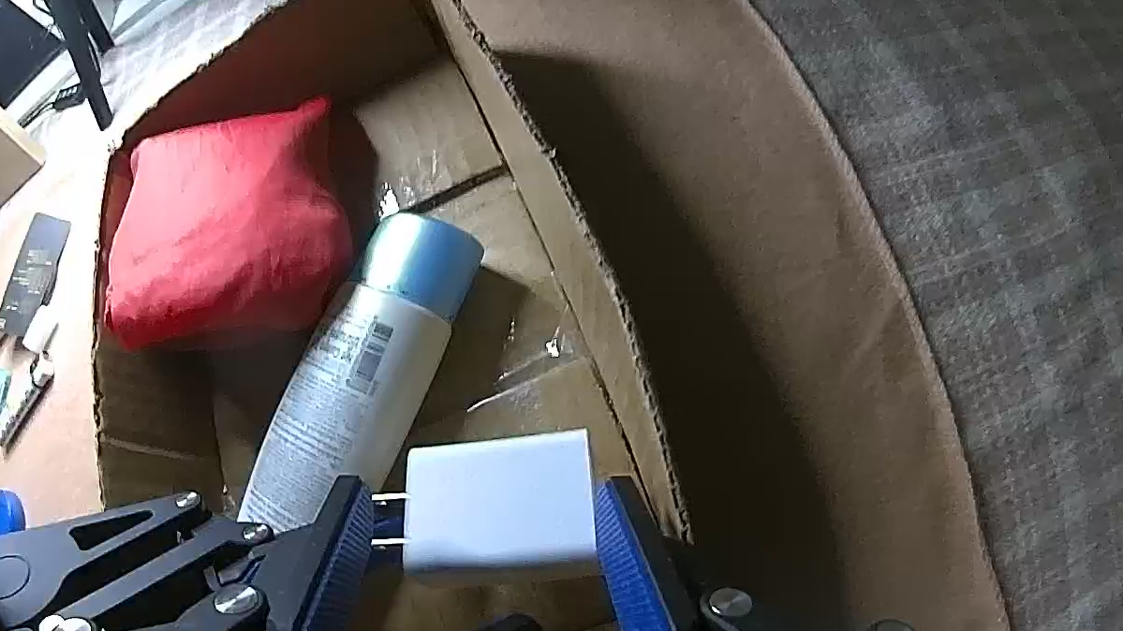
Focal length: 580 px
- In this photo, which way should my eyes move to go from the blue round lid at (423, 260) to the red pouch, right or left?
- Left
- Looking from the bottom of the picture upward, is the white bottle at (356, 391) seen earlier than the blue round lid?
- Yes
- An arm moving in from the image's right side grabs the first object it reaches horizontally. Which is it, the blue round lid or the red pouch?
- The blue round lid
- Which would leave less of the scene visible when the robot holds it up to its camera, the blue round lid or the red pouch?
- The red pouch
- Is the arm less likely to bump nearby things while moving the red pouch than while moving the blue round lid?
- No
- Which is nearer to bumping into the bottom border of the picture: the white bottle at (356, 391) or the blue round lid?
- The white bottle
